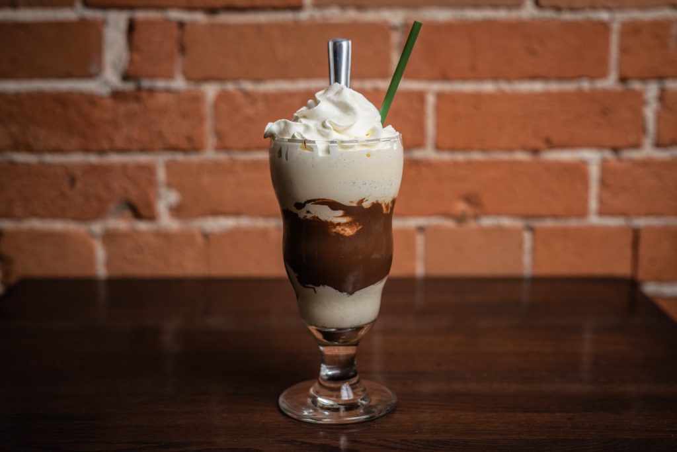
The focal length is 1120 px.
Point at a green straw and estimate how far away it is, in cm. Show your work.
Position in the image: (399, 69)
Edge pixels: (382, 123), (418, 22)
Size in the image = √((418 − 382)² + (123 − 22)²) = 107 px
Actual size ≈ 7.2 cm
Depth = focal length × actual size ÷ size in the image = 1120 × 7.2 ÷ 107 = 75.4 cm
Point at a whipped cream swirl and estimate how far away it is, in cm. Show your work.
Position in the image: (332, 118)
Edge pixels: (266, 126), (379, 114)
Size in the image = √((379 − 266)² + (126 − 114)²) = 114 px
Actual size ≈ 7.5 cm
Depth = focal length × actual size ÷ size in the image = 1120 × 7.5 ÷ 114 = 73.7 cm
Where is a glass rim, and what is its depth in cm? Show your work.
Position in the image: (339, 141)
Edge pixels: (273, 140), (401, 136)
Size in the image = √((401 − 273)² + (140 − 136)²) = 128 px
Actual size ≈ 8.6 cm
Depth = focal length × actual size ÷ size in the image = 1120 × 8.6 ÷ 128 = 75.2 cm
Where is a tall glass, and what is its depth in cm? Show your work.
Position in the image: (336, 263)
Edge pixels: (334, 141), (338, 421)
Size in the image = √((338 − 334)² + (421 − 141)²) = 280 px
Actual size ≈ 18.6 cm
Depth = focal length × actual size ÷ size in the image = 1120 × 18.6 ÷ 280 = 74.4 cm
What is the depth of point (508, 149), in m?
1.118
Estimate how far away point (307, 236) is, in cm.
73.8
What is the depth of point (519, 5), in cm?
108.9
